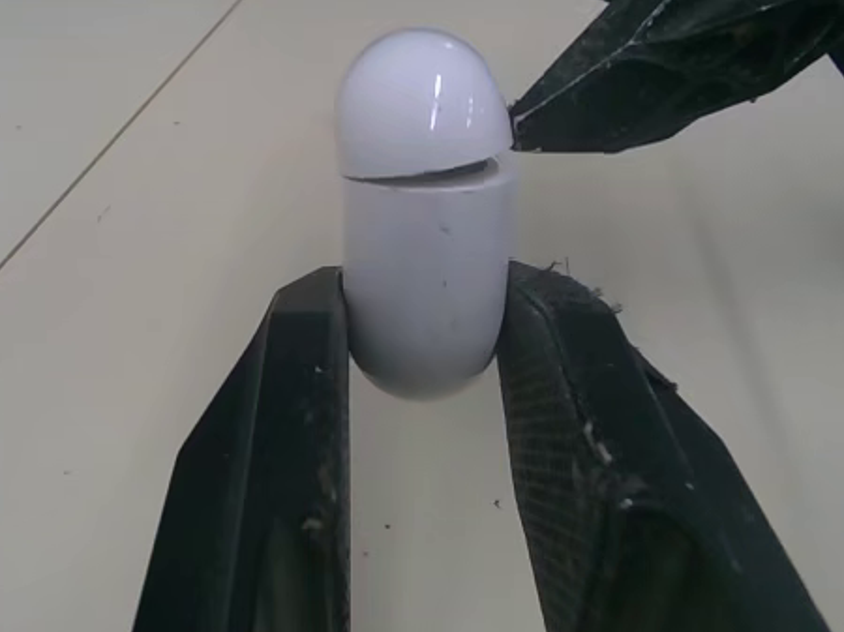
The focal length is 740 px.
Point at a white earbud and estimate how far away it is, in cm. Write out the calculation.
Pixel: (424, 124)
Endpoints: (421, 30), (436, 397)
Size in the image = √((436 - 421)² + (397 - 30)²) = 367 px
Real size ≈ 4.2 cm
Depth = focal length × real size / size in the image = 740 × 4.2 / 367 = 8.5 cm
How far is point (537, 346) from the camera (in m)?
0.076
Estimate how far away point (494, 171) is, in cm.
8.1
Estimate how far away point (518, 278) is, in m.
0.083
